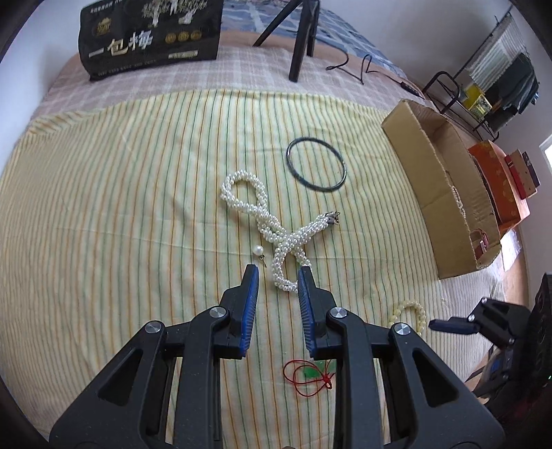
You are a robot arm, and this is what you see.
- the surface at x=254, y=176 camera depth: 19.0 cm.
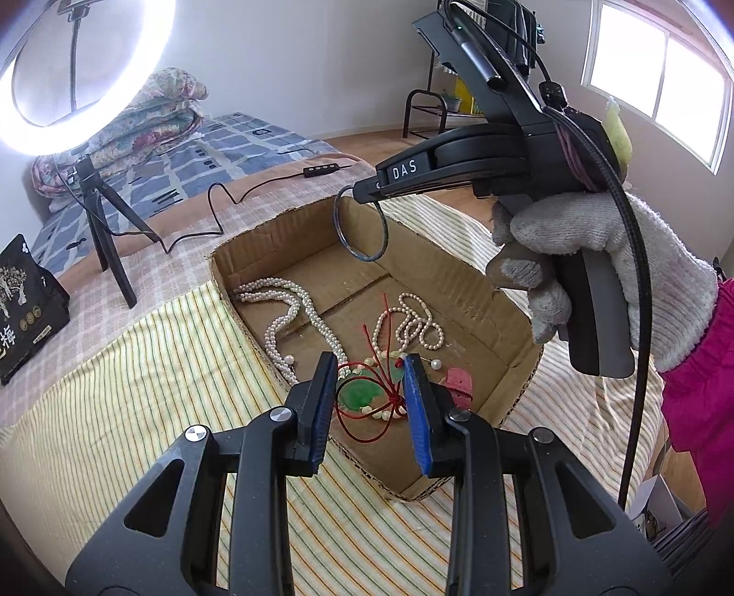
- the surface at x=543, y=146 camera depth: 8.3 cm.
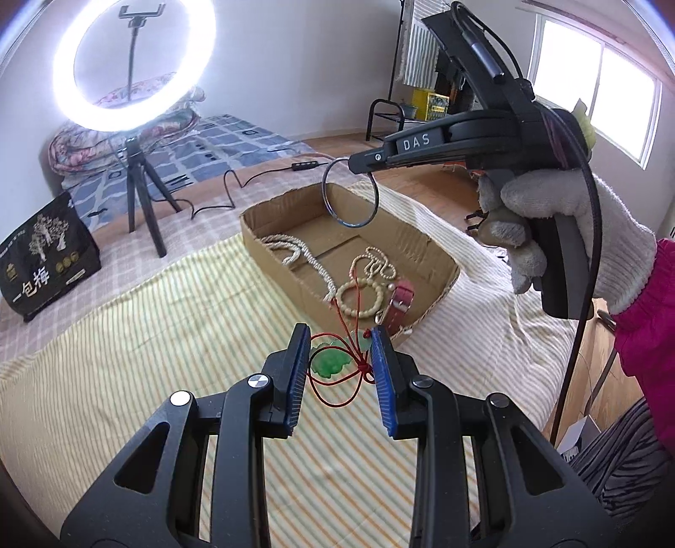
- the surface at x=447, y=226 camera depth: 46.8 cm.
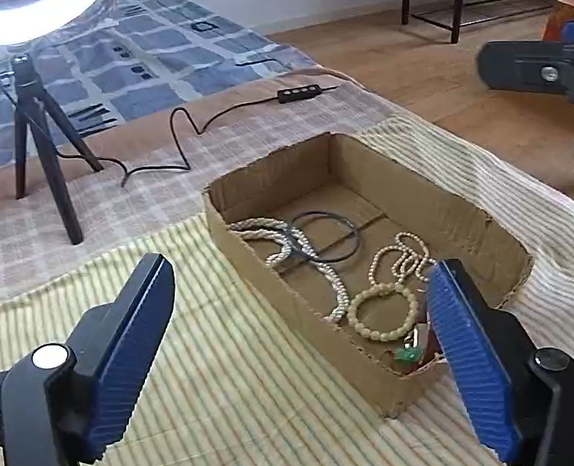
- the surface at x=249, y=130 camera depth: 62.9 cm.
